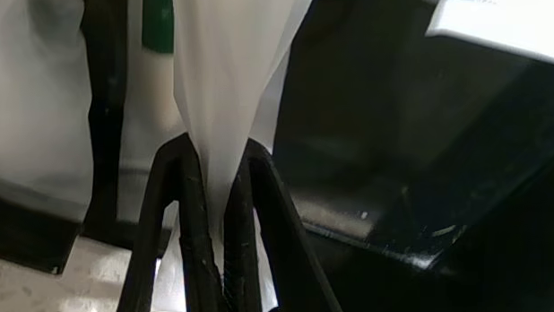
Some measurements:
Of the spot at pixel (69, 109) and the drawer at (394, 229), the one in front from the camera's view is the spot at pixel (69, 109).
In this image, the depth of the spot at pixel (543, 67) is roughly 16.1 cm.
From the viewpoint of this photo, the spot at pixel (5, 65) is 11.7 cm away.
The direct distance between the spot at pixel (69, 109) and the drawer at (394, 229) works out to 11.0 cm.
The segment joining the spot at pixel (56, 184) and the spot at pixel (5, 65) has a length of 3.1 cm.
